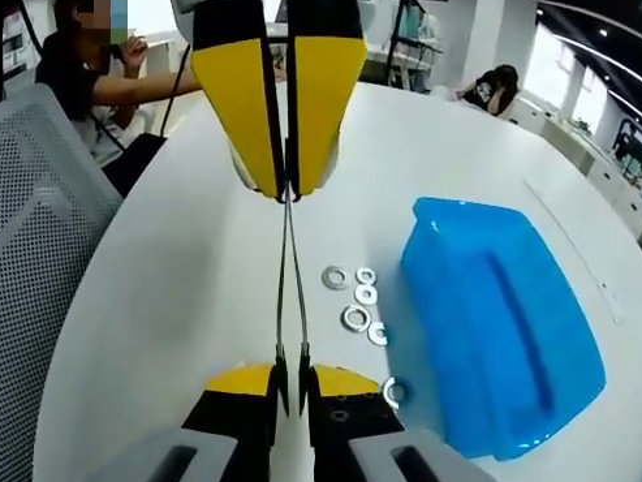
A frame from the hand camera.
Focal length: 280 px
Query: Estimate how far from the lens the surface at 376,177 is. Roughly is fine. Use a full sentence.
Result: Looking through the camera, the surface at 376,177 is about 12 inches away.
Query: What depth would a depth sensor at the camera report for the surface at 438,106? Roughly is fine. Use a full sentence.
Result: Looking through the camera, the surface at 438,106 is about 24 inches away.
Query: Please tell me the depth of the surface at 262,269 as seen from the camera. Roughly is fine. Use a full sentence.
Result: The distance from the camera to the surface at 262,269 is 7 inches.
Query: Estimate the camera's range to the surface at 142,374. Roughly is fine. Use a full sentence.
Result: From the lens, the surface at 142,374 is about 5 inches away.
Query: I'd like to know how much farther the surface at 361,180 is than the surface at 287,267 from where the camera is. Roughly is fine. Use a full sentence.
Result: Relative to the surface at 287,267, the surface at 361,180 is further back by 4 inches.
